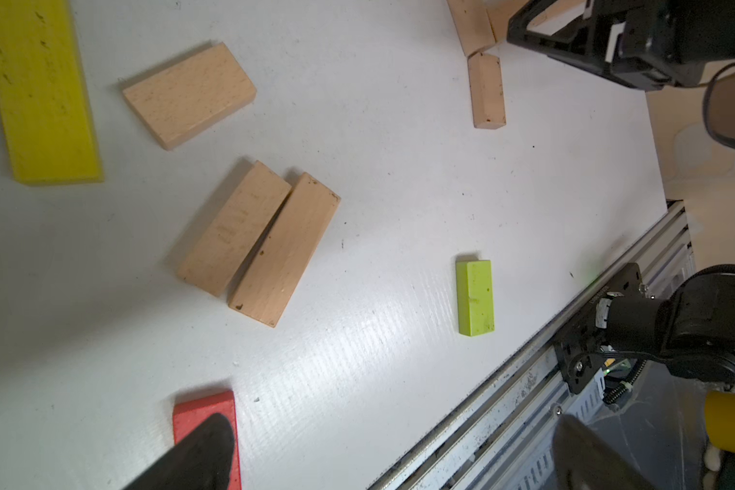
**How do the red block at (x=190, y=413) and the green block at (x=473, y=272) compare, which is closer to the camera?
Options: the red block | the green block**
the red block

**What width must the gripper clear to close on the green block at (x=473, y=272)?
Options: 4.6 centimetres | 3.2 centimetres**
3.2 centimetres

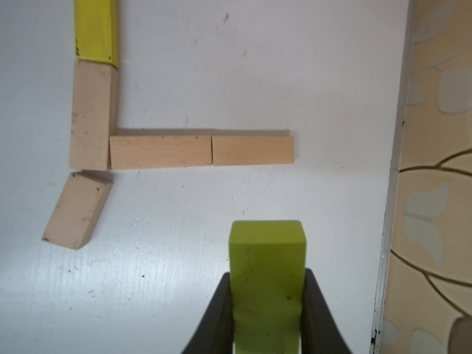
**What width must the gripper clear to close on the short beige plank at (x=138, y=152)?
Options: 1.5 centimetres | 11.2 centimetres | 2.9 centimetres | 5.7 centimetres**
2.9 centimetres

